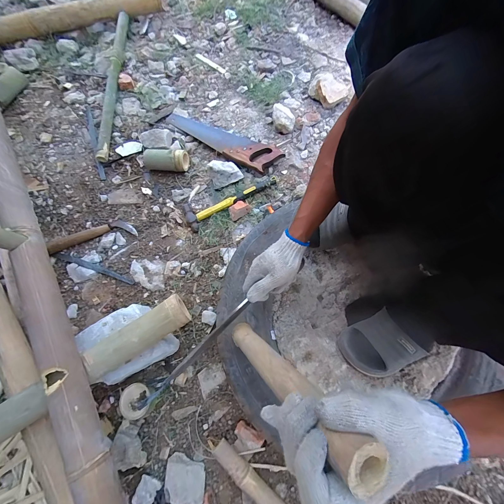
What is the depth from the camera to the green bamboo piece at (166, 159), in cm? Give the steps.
Opposite edges: (142, 160), (190, 161)
Physical size across the view: about 16.3 cm
Size in the image = sqrt((190 - 142)^2 + (161 - 160)^2) = 48 px
Focal length: about 250 px
Depth = focal length * physical size / size in the image = 250 * 16.3 / 48 = 84.9 cm
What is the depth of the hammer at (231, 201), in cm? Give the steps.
Opposite edges: (184, 215), (276, 184)
Physical size across the view: about 31.6 cm
Size in the image = sqrt((276 - 184)^2 + (215 - 184)^2) = 97 px
Depth = focal length * physical size / size in the image = 250 * 31.6 / 97 = 81.4 cm
